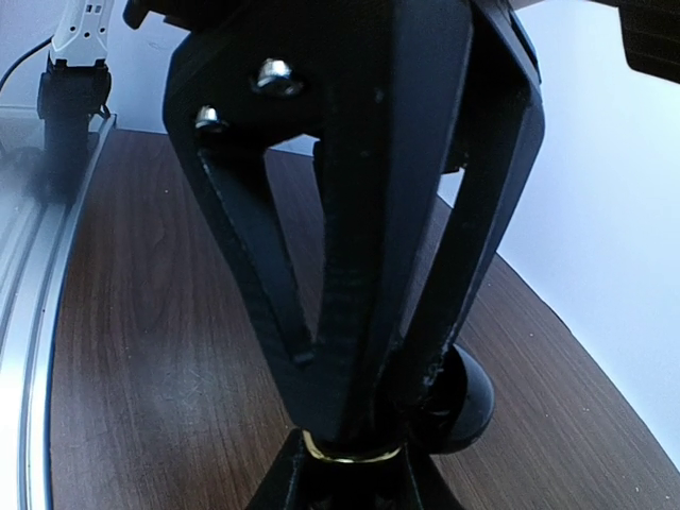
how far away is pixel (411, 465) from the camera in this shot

I'd estimate 7.2 centimeters.

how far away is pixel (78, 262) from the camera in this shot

I'd estimate 26.9 centimeters.

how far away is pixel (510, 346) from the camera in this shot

I'd estimate 43.5 centimeters.

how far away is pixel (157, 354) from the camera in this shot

I'd estimate 24.1 centimeters.

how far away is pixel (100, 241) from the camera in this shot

I'd estimate 30.2 centimeters.

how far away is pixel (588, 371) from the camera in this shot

I'd estimate 45.6 centimeters.

